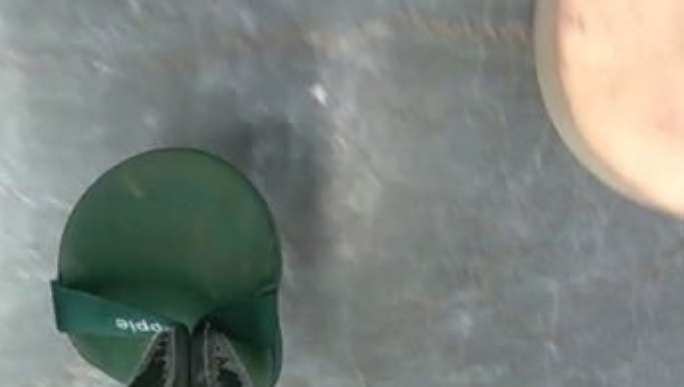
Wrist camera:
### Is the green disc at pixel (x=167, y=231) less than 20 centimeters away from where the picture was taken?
Yes

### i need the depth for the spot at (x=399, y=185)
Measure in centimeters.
I'd estimate 20 centimeters.

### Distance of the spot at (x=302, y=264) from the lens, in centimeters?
20 centimeters or so.

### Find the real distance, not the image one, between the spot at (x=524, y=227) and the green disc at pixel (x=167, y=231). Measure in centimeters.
Looks like 9 centimeters.

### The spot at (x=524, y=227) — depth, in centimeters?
I'd say 20 centimeters.

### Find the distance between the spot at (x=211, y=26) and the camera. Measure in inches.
Roughly 7 inches.

